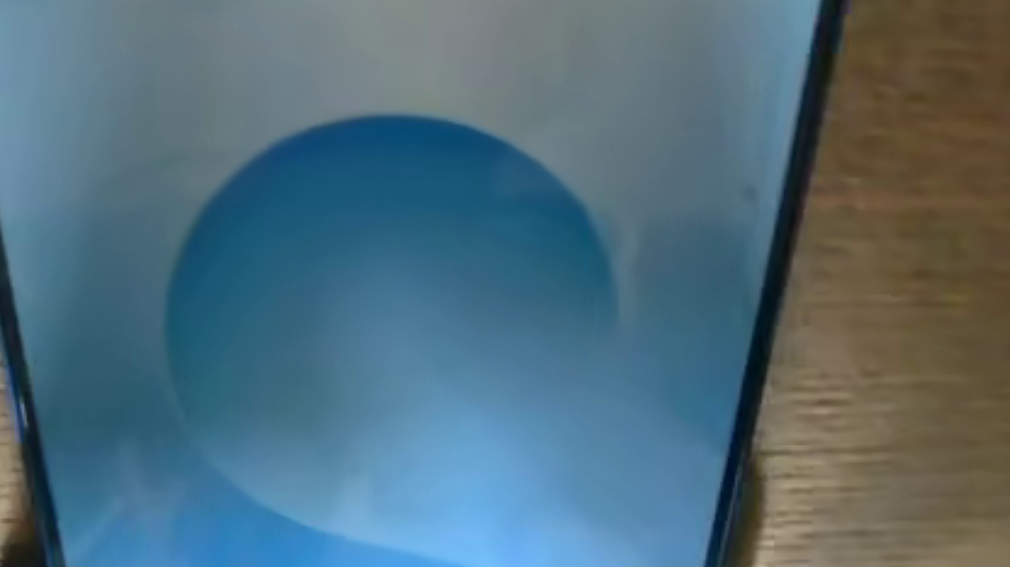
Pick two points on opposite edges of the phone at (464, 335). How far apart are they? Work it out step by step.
Actual size ≈ 8.2 cm
Opposite edges: (1, 335), (770, 335)
Apparent size = 770 - 1 = 769 px
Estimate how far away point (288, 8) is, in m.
0.07
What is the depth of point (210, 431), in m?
0.08
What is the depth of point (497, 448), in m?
0.09
